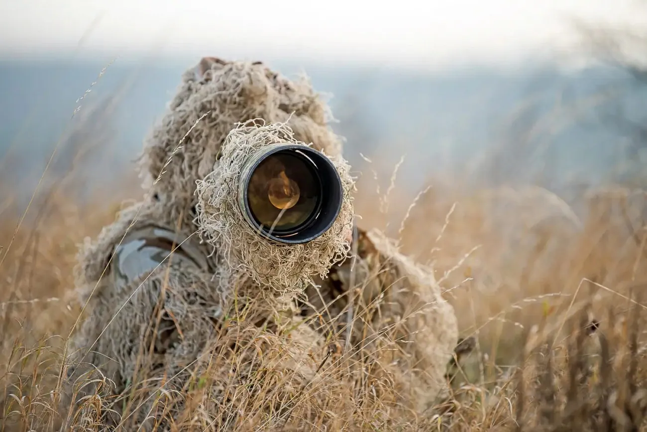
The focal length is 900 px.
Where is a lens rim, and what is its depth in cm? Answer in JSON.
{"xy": [323, 200], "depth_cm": 135.6}
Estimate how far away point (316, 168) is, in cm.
135.1
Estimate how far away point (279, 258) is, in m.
1.360
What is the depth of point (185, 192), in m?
1.561
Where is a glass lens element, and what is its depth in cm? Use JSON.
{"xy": [283, 192], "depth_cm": 136.1}
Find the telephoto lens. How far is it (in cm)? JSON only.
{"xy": [290, 192], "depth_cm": 136.3}
